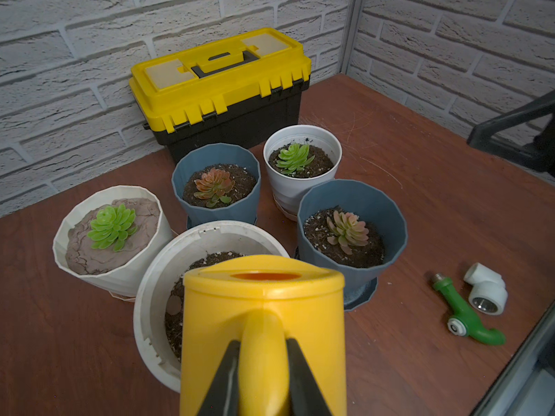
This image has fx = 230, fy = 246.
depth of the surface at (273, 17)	609 mm
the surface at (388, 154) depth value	583 mm
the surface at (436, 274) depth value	388 mm
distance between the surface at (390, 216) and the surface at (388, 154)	301 mm
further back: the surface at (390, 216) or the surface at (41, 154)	the surface at (41, 154)
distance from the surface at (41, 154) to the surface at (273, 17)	618 mm
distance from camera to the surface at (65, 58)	425 mm
